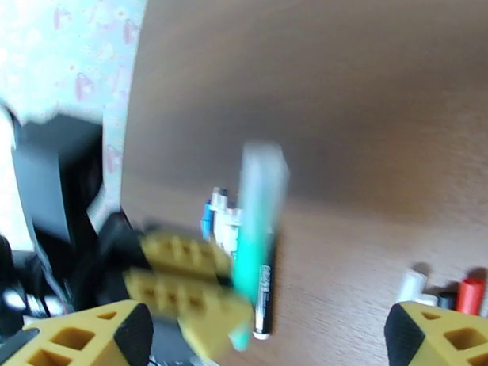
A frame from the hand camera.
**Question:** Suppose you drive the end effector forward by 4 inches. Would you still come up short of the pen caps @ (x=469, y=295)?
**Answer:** Nope.

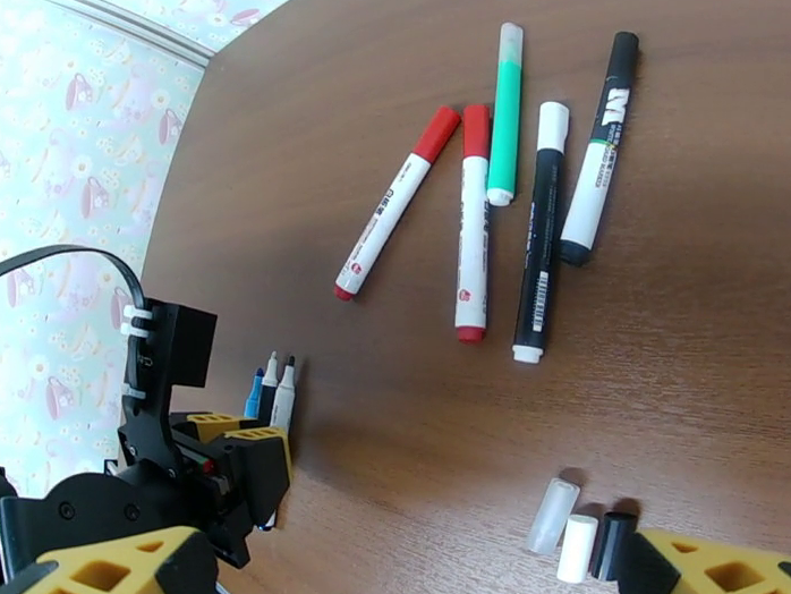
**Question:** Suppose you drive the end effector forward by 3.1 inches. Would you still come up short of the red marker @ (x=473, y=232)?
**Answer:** Yep.

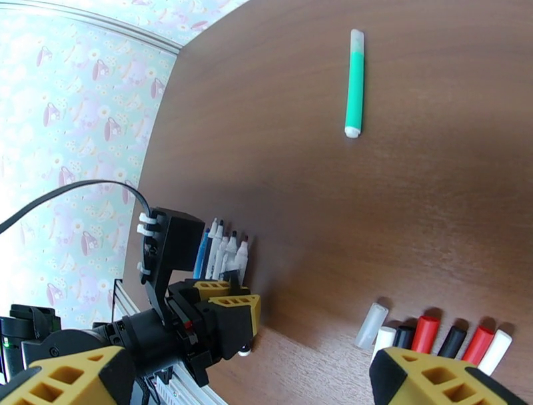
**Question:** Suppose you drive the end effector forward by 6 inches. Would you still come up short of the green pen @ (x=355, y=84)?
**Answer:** Yep.

